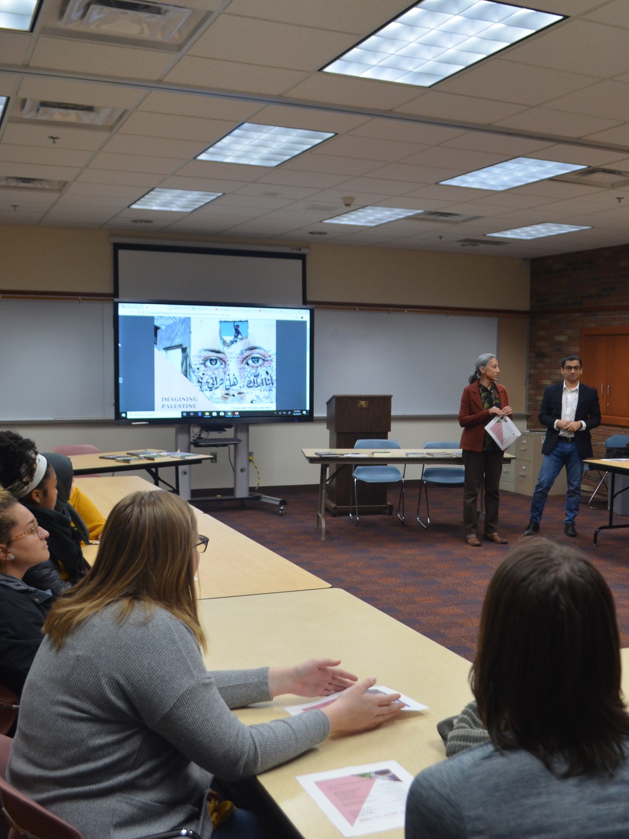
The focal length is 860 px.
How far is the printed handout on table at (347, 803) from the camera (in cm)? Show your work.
Edges: (310, 795), (413, 777)
True span ≈ 18.4 cm
Span in pixels = √((413 − 310)² + (795 − 777)²) = 105 px
Distance = focal length × true span / span in pixels = 860 × 18.4 / 105 = 150.7 cm
